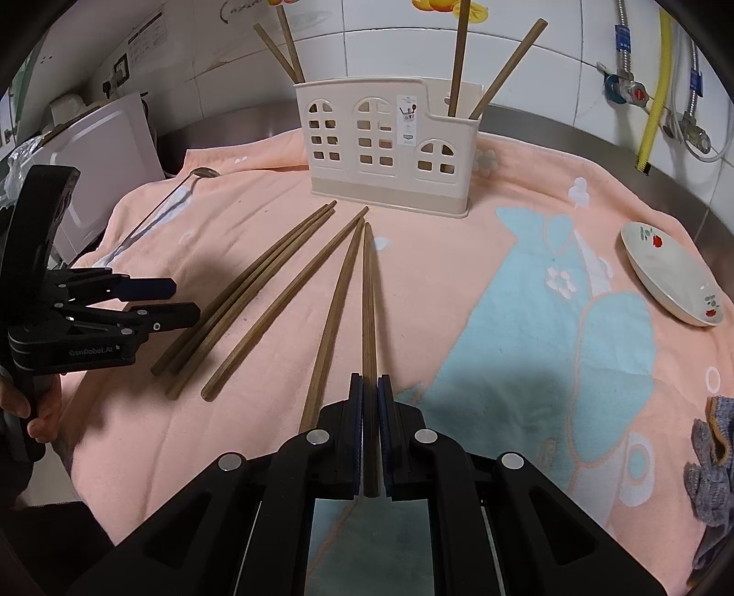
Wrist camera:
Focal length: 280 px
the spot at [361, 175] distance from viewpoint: 278 mm
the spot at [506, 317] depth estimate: 184 mm
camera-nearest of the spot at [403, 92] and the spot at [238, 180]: the spot at [403, 92]
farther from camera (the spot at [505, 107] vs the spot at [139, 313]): the spot at [505, 107]
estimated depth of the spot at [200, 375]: 162 mm
